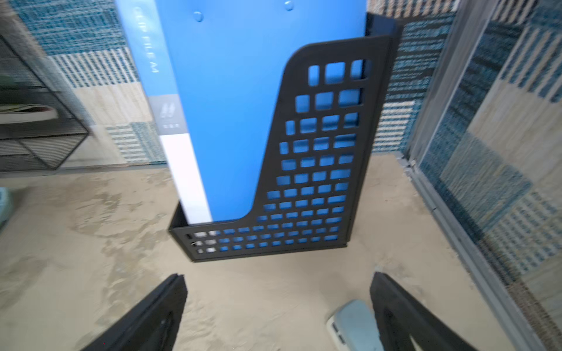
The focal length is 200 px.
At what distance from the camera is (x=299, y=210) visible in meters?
0.260

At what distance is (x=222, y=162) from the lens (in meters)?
0.250

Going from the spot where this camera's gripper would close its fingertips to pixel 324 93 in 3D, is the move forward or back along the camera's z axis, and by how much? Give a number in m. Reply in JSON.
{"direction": "forward", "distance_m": 0.077}

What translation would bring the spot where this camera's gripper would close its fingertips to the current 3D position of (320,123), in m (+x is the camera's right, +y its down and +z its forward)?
(0.040, -0.095, 0.090)

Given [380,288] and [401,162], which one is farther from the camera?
[401,162]

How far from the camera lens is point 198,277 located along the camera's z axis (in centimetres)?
31.0

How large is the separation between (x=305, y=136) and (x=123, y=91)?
0.464m

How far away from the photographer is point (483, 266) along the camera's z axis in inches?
12.56

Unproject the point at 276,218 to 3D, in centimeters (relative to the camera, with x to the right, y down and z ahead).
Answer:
(-0.2, 5.7, 27.5)

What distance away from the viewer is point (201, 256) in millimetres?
319

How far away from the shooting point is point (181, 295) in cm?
9.5

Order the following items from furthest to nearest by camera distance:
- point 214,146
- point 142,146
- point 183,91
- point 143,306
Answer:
point 142,146 → point 214,146 → point 183,91 → point 143,306

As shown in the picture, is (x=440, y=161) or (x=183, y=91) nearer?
(x=183, y=91)

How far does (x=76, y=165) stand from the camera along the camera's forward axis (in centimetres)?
56.2

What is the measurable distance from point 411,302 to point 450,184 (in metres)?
0.440

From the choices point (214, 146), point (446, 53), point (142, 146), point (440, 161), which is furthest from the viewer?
point (142, 146)

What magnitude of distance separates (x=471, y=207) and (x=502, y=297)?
13.1cm

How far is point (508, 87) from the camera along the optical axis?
28.1 cm

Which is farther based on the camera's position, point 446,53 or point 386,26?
point 446,53

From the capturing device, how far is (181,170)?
257mm

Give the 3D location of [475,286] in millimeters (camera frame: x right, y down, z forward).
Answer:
(269, 143, 268)

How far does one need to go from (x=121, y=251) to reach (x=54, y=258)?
12.4 centimetres

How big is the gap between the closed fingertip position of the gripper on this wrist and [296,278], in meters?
0.224

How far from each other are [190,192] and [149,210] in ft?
0.714

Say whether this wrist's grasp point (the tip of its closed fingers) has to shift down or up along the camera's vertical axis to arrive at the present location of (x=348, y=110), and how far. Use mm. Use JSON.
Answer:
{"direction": "up", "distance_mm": 105}

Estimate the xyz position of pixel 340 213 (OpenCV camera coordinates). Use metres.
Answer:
(0.087, 0.051, 0.272)

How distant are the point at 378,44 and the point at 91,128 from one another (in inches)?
25.38
